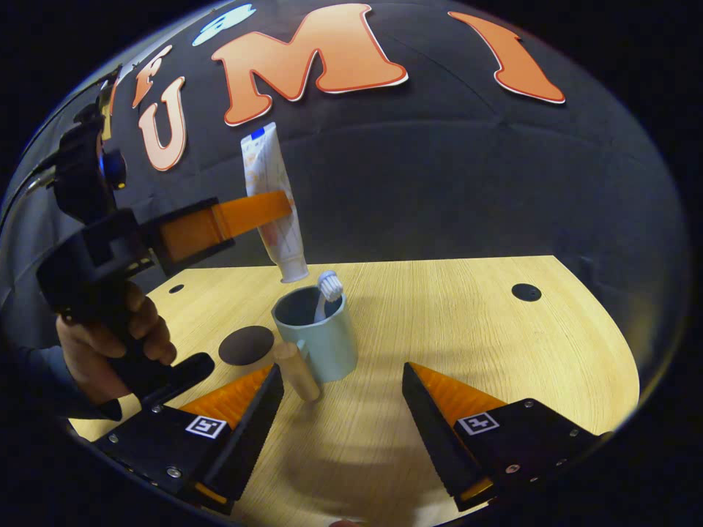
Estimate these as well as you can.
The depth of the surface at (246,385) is 11.3 centimeters.
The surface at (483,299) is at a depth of 29.2 centimeters.
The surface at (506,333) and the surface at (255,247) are 54.2 centimeters apart.
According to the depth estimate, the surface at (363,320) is 30.6 centimeters from the camera.
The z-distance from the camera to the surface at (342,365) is 21.4 centimeters.
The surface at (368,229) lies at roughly 43.6 centimeters from the camera.
